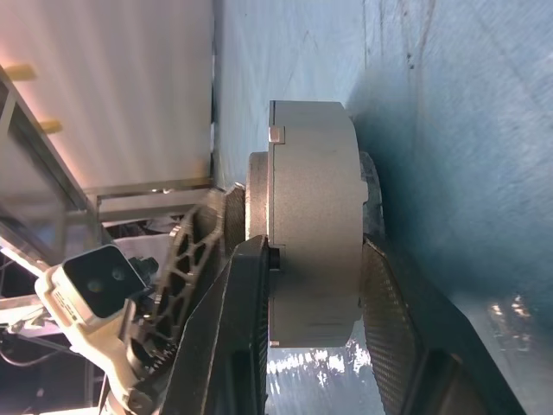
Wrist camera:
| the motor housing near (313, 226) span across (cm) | 3 |
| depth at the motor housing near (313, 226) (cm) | 9 |
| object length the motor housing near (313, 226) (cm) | 8 |
